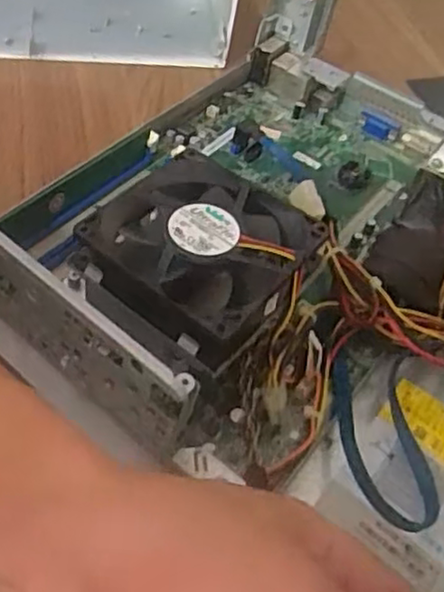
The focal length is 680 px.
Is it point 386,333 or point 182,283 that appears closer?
point 182,283

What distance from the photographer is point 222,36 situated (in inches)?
21.50

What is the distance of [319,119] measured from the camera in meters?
0.510

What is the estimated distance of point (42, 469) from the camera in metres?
0.217

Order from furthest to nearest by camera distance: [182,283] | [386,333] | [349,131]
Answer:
[349,131]
[386,333]
[182,283]

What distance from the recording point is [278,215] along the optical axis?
0.346 metres

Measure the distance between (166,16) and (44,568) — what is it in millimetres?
506

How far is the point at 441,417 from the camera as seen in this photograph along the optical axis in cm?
38.1

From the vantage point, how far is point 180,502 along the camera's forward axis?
22.1cm

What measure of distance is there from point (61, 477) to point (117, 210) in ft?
0.485

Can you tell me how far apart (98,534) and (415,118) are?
389mm

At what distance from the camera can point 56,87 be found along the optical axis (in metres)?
0.502

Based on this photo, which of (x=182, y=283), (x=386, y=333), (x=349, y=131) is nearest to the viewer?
(x=182, y=283)

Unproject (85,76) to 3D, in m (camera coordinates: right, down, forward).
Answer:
(-0.109, -0.175, 0.514)

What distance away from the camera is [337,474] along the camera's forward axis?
13.87 inches

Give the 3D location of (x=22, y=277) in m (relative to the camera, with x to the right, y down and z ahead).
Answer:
(-0.089, -0.008, 0.297)

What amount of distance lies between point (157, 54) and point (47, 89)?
10.5 cm

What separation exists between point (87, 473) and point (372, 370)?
0.206 metres

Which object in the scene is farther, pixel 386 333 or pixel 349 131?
pixel 349 131

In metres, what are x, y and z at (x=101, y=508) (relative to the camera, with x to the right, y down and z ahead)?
(-0.037, 0.062, 0.214)

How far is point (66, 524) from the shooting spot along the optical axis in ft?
0.695

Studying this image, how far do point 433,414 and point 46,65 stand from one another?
370 millimetres
